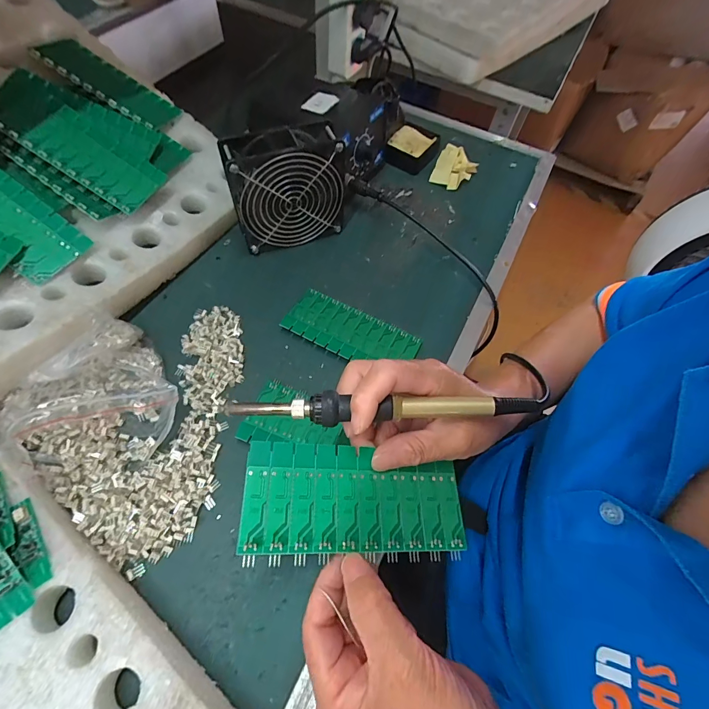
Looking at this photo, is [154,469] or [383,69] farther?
[383,69]

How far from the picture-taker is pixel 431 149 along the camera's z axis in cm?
53.3

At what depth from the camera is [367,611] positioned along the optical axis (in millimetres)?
185

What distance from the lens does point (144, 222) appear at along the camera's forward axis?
1.280ft

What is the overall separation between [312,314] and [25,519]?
0.921 ft

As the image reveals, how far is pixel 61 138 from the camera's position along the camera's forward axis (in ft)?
1.178

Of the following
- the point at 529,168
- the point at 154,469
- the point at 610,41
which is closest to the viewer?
the point at 154,469

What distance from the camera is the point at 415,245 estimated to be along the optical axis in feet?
1.527

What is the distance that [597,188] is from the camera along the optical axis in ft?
5.500

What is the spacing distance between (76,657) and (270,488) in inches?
6.52

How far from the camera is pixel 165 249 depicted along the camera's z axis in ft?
1.273

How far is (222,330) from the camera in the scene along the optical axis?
38.0cm

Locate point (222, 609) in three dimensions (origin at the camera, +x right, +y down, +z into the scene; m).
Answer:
(-0.098, 0.189, 0.272)

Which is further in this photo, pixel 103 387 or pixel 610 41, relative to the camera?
pixel 610 41

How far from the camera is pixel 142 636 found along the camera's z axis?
0.775ft

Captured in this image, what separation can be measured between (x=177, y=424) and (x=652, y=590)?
1.140ft

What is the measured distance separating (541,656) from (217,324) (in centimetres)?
37.0

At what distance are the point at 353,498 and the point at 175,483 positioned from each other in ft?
0.548

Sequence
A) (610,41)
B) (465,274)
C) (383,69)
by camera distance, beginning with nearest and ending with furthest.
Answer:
(465,274), (383,69), (610,41)

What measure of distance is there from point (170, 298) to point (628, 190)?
6.740ft

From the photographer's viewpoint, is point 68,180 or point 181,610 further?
point 68,180

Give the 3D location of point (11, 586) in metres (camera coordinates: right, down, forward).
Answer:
(-0.222, 0.150, 0.237)

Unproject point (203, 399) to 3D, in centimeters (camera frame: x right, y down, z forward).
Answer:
(-14.1, 4.2, 34.2)
